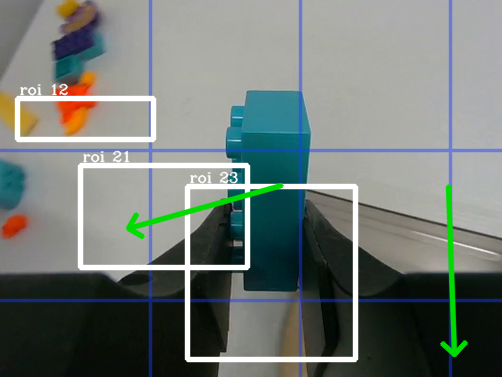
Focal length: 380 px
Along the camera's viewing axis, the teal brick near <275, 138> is 105 mm out.
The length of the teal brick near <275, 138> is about 68 mm.
